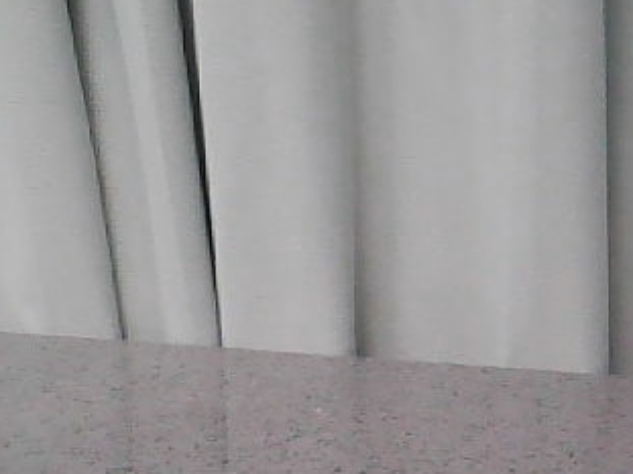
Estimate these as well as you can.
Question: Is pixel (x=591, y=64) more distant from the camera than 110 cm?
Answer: no

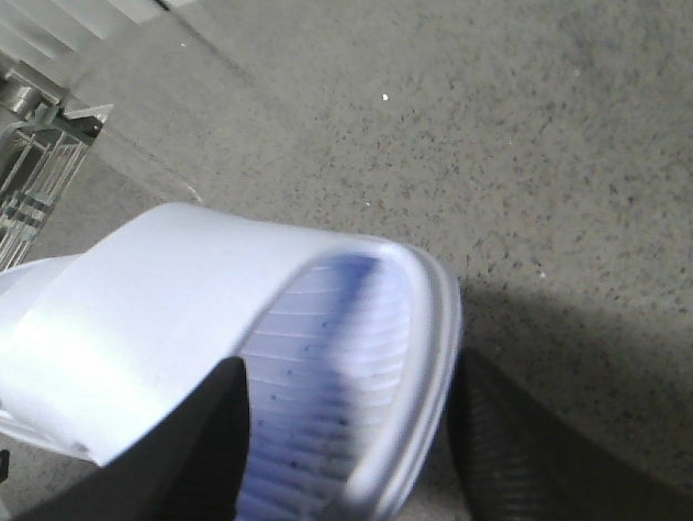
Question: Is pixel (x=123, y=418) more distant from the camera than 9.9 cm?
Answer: yes

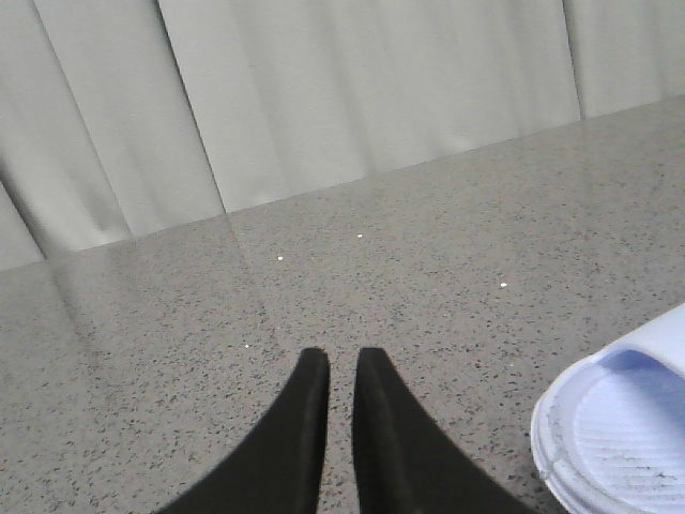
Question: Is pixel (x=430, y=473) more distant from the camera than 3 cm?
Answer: yes

